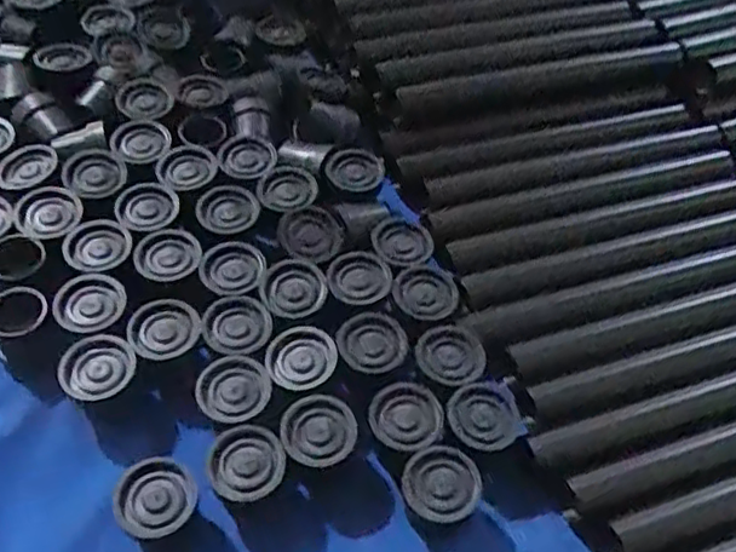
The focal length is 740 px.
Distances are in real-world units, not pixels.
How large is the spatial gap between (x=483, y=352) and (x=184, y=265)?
0.165 m

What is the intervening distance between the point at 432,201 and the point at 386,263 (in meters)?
0.070

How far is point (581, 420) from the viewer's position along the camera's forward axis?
1.230 feet

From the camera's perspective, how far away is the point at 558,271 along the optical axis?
0.434 metres

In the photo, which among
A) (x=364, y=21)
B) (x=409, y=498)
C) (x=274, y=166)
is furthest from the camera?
(x=364, y=21)

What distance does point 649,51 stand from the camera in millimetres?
549

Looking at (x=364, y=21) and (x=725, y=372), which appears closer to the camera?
(x=725, y=372)

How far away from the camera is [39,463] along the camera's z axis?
35.7cm

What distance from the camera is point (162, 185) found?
0.420 metres

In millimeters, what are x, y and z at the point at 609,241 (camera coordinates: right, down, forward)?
(147, -21, 448)

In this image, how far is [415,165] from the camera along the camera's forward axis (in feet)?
1.579

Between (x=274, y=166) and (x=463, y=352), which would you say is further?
(x=274, y=166)

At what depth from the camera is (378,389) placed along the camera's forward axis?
14.31 inches

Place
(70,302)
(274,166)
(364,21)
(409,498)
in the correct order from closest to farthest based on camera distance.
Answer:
(409,498) < (70,302) < (274,166) < (364,21)

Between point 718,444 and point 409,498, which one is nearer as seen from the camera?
point 409,498

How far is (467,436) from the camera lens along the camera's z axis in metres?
0.356

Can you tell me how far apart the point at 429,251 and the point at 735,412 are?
0.184 metres

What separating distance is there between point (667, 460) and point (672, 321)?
8.7cm

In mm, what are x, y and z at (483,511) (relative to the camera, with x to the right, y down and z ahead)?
(55, 112, 351)

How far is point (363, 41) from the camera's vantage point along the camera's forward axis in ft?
1.691

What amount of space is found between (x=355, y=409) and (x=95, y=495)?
0.421ft

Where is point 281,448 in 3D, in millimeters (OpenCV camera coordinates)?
(-40, 80, 342)
